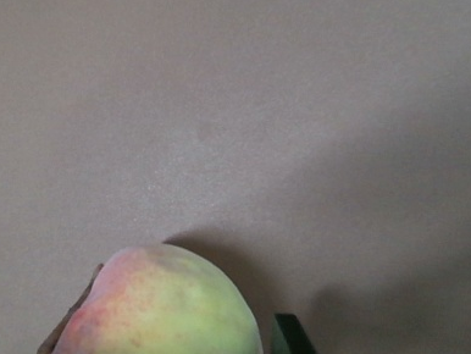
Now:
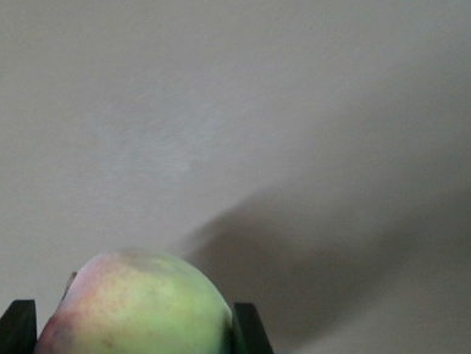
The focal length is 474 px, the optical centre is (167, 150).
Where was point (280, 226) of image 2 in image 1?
[318, 207]
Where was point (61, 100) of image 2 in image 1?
[40, 51]
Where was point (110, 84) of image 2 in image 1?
[99, 29]
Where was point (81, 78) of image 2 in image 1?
[64, 23]
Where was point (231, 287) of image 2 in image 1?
[250, 292]
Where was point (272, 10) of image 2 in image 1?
out of view
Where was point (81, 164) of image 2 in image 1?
[60, 130]
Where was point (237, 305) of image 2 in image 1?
on the gripper
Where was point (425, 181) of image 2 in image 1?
out of view
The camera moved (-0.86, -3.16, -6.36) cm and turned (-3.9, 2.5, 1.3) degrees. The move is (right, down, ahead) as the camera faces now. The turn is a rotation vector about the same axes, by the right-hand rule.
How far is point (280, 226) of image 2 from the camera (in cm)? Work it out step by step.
Same point in image 1: (318, 207)
Lens distortion: small
Without the rotation = (318, 207) rotated by (3.9, -2.5, -1.3) degrees = (296, 171)
Parallax in y = 171 - 226 = -55 px
Pixels from centre = 171 - 150 = 21 px
Depth = (focal length · move down - pixels from centre · move ahead) / parallax = (474 · (-3.16) - 21 · (-6.36)) / (-55) = (-1497.84 - (-133.56)) / (-55) = -1364.28 / (-55) = 24.8 cm
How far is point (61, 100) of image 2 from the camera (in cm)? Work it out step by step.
Same point in image 1: (40, 51)
Lens distortion: small
Without the rotation = (40, 51) rotated by (3.9, -2.5, -1.3) degrees = (13, 19)
Parallax in y = 19 - 100 = -81 px
Pixels from centre = 19 - 150 = -131 px
Depth = (focal length · move down - pixels from centre · move ahead) / parallax = (474 · (-3.16) - (-131) · (-6.36)) / (-81) = (-1497.84 - 833.16) / (-81) = -2331 / (-81) = 28.8 cm
